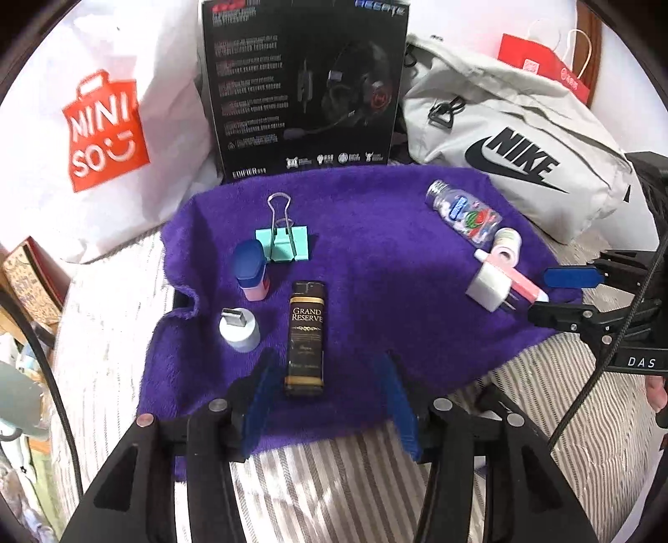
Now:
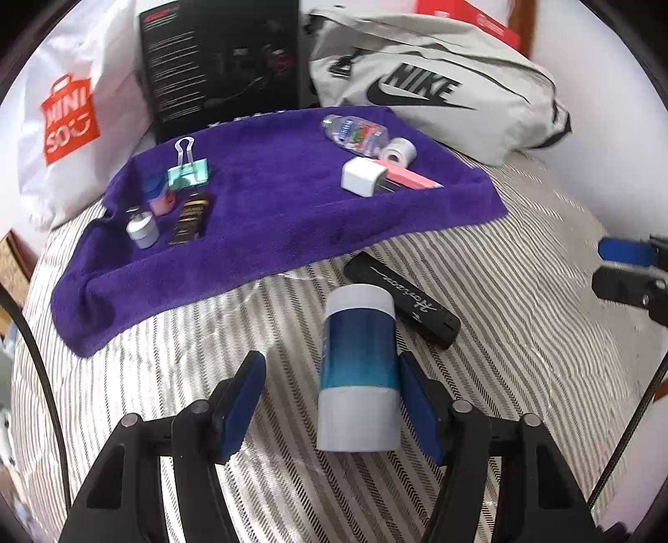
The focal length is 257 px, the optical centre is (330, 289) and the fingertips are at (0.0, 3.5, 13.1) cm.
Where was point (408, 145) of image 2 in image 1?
[517, 239]
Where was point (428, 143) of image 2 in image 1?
[530, 234]
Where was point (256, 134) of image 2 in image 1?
[354, 190]
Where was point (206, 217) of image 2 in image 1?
[325, 322]
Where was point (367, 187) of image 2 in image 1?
[495, 304]
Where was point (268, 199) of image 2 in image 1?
[394, 302]
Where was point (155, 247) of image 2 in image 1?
[260, 354]
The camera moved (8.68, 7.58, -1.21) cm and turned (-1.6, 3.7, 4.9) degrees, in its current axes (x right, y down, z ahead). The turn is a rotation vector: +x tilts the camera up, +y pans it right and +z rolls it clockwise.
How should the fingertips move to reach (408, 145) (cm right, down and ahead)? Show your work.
Match in image 1: (517, 239)
Lens distortion: too large to triangulate
Depth ≈ 21.8 cm
Right of the camera ≈ 7.8 cm
Down from the camera ≈ -14.4 cm
From the fingertips = (right, down, depth) - fingertips = (7.8, -14.4, 21.8) - (0.0, 3.5, 13.1) = (7.8, -17.9, 8.7) cm
Between the fingers? no
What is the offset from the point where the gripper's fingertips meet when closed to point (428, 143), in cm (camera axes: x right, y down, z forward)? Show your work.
Match in image 1: (530, 234)
Lens distortion: too large to triangulate
Depth ≈ 22.4 cm
Right of the camera ≈ 10.4 cm
Down from the camera ≈ -15.4 cm
From the fingertips = (right, down, depth) - fingertips = (10.4, -15.4, 22.4) - (0.0, 3.5, 13.1) = (10.4, -18.9, 9.3) cm
Between the fingers? no
